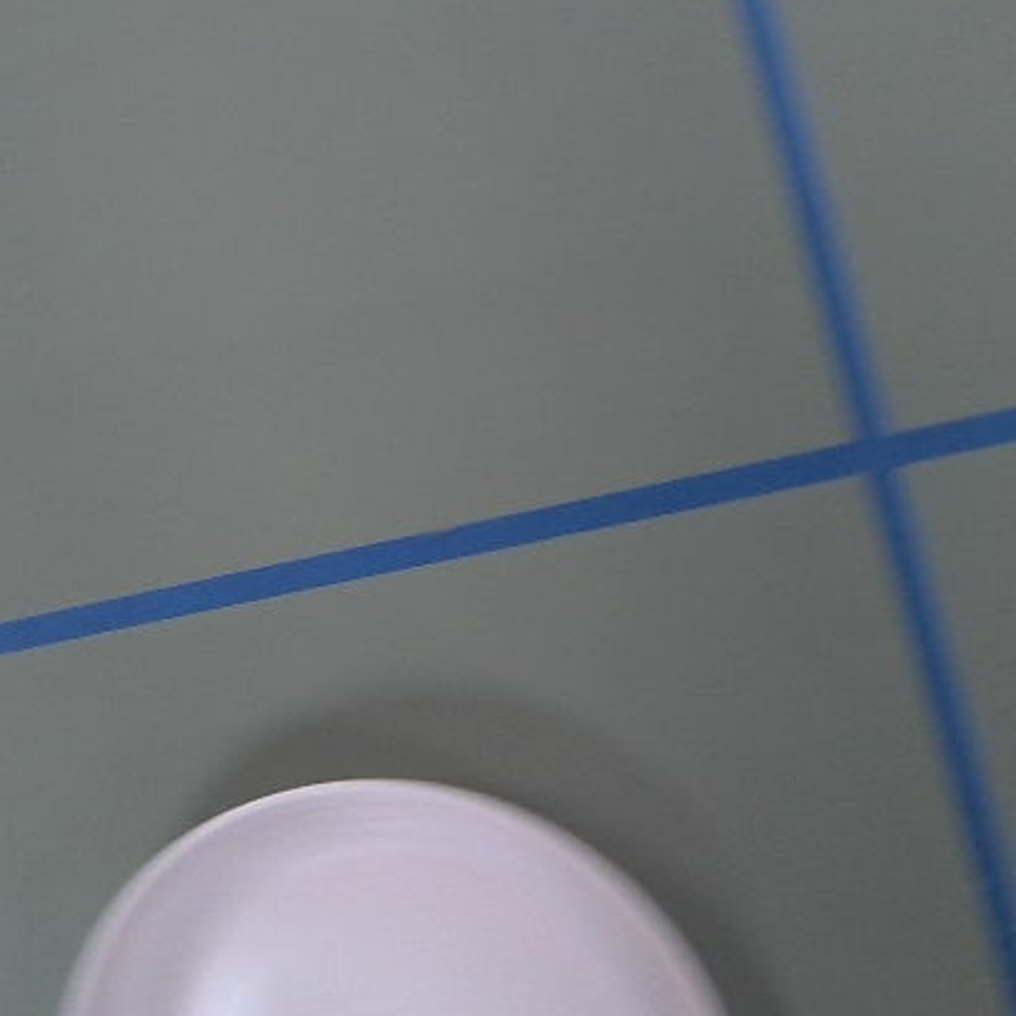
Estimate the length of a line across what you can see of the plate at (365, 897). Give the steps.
Actual span ≈ 16.5 cm
Edge pixels: (118, 898), (645, 898)
Span in the image = 645 - 118 = 527 px
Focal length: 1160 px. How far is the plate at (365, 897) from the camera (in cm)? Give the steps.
Depth = focal length * actual span / span in the image = 1160 * 16.5 / 527 = 36.3 cm
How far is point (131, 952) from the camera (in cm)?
36.9
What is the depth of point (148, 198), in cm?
38.8
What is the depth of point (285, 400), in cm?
38.3
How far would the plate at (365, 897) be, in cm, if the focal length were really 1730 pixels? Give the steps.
Depth = focal length * actual span / span in the image = 1730 * 16.5 / 527 = 54.2 cm
